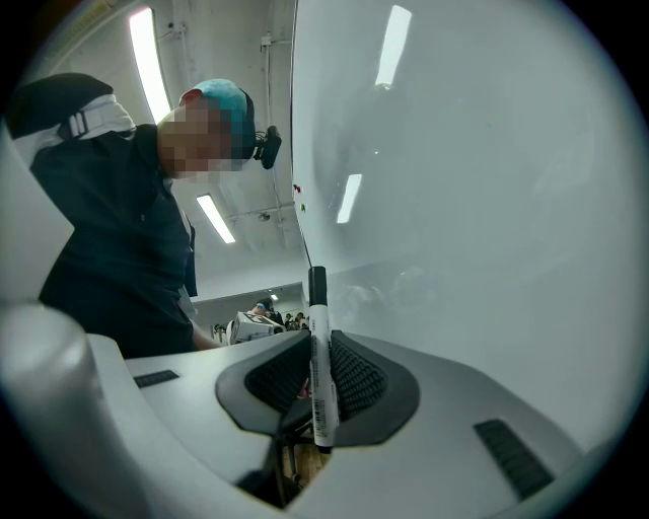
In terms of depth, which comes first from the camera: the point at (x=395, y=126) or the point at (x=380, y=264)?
point at (x=395, y=126)
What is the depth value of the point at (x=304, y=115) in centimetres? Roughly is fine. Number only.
32
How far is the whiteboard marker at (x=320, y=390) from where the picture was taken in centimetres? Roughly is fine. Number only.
9
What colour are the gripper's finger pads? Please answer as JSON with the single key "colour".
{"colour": "black"}
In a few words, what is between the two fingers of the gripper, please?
a marker
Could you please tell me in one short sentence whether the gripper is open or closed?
The gripper is closed around a marker.
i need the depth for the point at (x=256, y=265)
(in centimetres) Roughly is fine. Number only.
388
